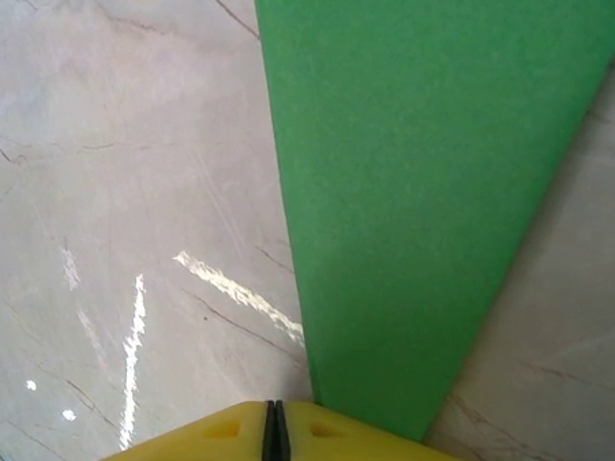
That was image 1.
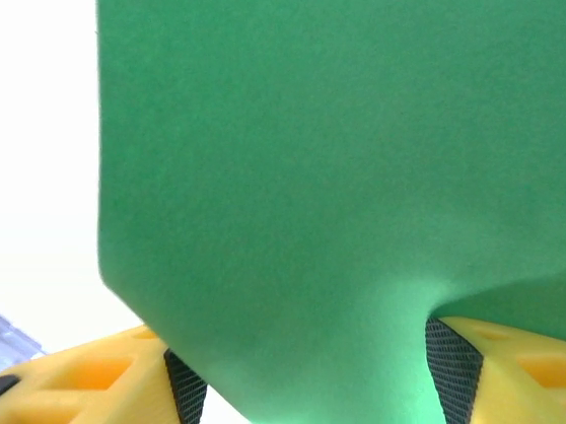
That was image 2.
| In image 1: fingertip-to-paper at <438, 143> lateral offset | Right by 18 mm. |
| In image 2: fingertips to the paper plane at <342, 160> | Right by 3 mm, up by 45 mm, back by 3 mm. |
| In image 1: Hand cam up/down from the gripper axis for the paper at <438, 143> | Up. |
